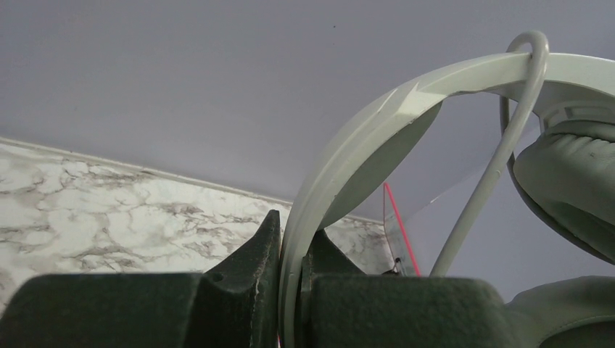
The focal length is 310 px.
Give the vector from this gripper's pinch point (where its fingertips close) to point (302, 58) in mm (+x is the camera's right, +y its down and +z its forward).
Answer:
(-7, -234, 416)

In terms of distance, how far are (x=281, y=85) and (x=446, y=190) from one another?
0.68m

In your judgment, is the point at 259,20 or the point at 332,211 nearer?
the point at 332,211

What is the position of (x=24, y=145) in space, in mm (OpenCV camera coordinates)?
(-581, -66, 630)

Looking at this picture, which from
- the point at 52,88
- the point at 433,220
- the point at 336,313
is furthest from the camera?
the point at 433,220

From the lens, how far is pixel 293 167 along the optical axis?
0.81 m

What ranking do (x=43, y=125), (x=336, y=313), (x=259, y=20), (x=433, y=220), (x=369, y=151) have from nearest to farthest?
(x=336, y=313) < (x=369, y=151) < (x=259, y=20) < (x=43, y=125) < (x=433, y=220)

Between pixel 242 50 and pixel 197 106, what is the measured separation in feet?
0.52

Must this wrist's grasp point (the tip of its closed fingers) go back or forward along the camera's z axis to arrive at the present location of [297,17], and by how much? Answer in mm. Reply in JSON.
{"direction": "forward", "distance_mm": 354}

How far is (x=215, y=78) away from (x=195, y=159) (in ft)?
0.78

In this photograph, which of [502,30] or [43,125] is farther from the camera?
[43,125]

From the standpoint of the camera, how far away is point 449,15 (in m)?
0.53

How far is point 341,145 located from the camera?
0.316 feet

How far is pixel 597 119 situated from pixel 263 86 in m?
0.56

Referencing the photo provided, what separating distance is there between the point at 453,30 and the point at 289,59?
0.30 m

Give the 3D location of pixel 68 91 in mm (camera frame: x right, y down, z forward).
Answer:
(-442, -157, 567)

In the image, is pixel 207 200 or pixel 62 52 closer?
pixel 62 52

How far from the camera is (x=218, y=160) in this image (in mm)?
758

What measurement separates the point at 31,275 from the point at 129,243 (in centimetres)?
15.1

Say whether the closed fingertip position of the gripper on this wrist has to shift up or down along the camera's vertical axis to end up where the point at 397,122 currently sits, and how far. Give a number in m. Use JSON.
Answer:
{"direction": "up", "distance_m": 0.035}

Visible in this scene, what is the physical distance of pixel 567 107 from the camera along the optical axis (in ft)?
0.34

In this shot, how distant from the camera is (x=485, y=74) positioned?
0.09 meters

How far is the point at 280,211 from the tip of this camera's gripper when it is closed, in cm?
74.4

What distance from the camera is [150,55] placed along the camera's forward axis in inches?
20.88

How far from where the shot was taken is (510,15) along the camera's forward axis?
53.8 cm

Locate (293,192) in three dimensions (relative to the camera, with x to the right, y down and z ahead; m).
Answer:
(-0.049, 0.042, 0.902)

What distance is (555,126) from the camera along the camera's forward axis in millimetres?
112
